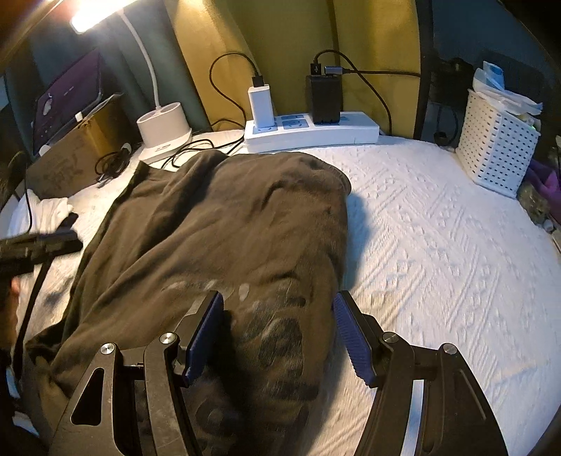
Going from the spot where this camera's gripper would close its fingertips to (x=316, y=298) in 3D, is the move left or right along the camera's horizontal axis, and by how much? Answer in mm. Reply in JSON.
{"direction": "right", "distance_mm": 21}

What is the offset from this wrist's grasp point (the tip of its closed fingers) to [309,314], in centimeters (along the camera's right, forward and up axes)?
(1.7, -1.1, -0.6)

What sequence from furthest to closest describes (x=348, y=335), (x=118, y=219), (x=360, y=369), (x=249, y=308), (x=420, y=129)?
(x=420, y=129) > (x=118, y=219) > (x=249, y=308) > (x=348, y=335) > (x=360, y=369)

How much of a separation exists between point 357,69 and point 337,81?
41 mm

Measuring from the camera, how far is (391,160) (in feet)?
0.760

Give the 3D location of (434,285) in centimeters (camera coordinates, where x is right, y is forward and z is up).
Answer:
(11.8, 13.1, -3.4)

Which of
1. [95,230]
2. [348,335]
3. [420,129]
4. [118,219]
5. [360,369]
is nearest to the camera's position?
[360,369]

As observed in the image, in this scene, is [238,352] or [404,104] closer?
[238,352]

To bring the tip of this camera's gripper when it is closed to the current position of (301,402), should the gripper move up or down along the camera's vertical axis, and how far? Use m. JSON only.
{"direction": "down", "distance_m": 0.050}

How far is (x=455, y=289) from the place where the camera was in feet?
0.405

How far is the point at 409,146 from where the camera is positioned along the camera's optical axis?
25.1 cm

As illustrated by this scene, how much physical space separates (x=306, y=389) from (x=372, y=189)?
0.189 m

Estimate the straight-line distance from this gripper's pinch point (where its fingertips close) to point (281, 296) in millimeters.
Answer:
7

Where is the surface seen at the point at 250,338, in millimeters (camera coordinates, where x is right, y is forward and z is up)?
(-15, 108, -53)

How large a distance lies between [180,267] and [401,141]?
0.326 m

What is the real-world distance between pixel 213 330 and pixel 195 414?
0.175 ft

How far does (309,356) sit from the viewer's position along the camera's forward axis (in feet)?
0.346

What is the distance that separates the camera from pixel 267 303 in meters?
0.120

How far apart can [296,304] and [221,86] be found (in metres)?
0.329

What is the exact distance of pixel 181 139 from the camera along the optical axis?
323 mm

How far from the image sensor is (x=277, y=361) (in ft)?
0.335

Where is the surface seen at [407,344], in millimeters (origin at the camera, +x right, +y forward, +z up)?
(50, 66, -41)

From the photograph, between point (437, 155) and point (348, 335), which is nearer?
point (348, 335)

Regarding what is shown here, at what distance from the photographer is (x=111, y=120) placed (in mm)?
289

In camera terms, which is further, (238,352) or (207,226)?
(207,226)

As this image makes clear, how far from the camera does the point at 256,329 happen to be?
0.111 meters

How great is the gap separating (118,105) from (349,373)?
55.7cm
